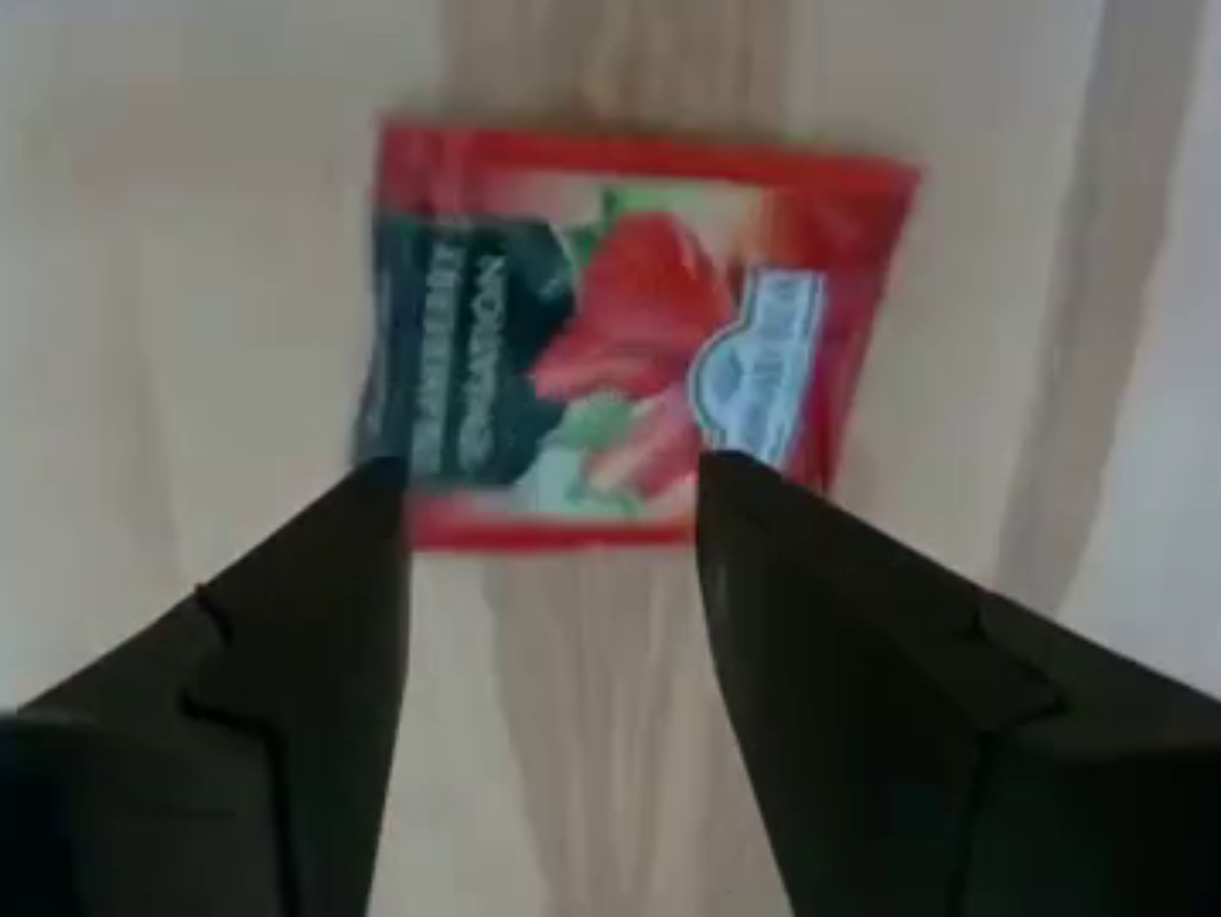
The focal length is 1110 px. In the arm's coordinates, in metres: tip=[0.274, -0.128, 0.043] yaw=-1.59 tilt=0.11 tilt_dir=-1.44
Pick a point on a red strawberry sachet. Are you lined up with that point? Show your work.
Red strawberry sachet: at (632, 284)
Going straight down, the gripper lands at: (495, 334)
Gap right in the image ≈ 0.019 m
Gap up in the image ≈ 0.007 m
Image right, in the arm's axes = (cos(yaw), sin(yaw)) = (cos(-1.59), sin(-1.59)) = (-0.019, -1.000)
Image up, in the arm's axes = (-sin(yaw), cos(yaw)) = (1.000, -0.019)
Move = gap right · image right + gap up · image up = 0.019 · (-0.019, -1.000) + 0.007 · (1.000, -0.019) = (0.007, -0.019) m
Target = tip + move = (0.274, -0.128) + (0.007, -0.019) = (0.281, -0.147) m
Length of the move = √(0.007² + (-0.019)²) = 0.02025 m
Lined up (within 0.02 m)? 0.02025 ≥ 0.02, so no
